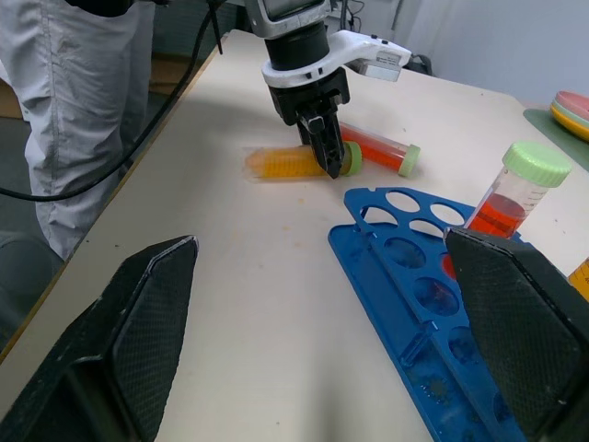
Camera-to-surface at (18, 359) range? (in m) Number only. 0.177
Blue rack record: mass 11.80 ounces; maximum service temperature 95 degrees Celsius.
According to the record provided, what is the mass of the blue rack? The mass of the blue rack is 11.80 ounces.
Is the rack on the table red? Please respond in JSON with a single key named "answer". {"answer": "no"}
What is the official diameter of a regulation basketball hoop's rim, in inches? The rim of a regulation basketball hoop has an inside diameter of 18 inches.
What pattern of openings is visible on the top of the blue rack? The top of the blue rack has rows of round holes.
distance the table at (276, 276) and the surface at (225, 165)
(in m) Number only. 0.134
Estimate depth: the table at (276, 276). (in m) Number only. 0.251
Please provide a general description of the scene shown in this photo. The photo shows a pale tabletop with a blue tube rack and several clear tubes with green caps, some lying down and one upright in the rack. A robotic gripper is positioned over the tubes lying on the table, while dark gripper fingers frame the foreground. A person in light-coloured trousers is partly visible at the left, and a stack of colourful round items sits at the right edge.
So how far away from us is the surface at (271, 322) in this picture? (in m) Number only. 0.222
